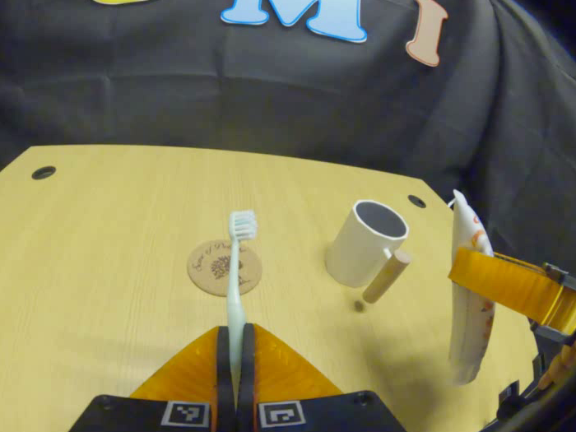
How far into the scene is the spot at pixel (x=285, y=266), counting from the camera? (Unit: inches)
15.1
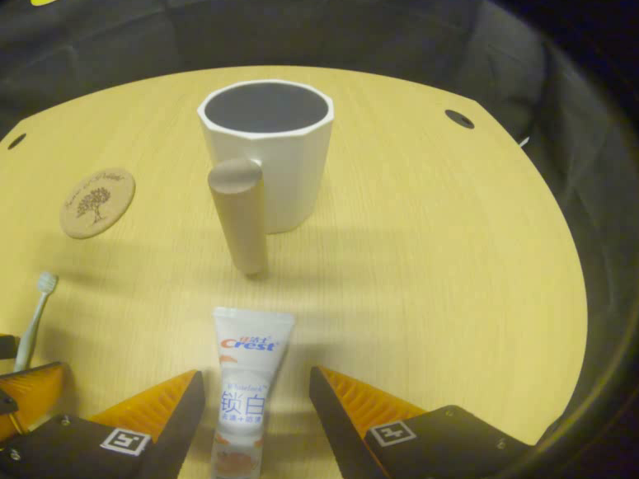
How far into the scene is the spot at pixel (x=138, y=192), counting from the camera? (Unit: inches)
7.6
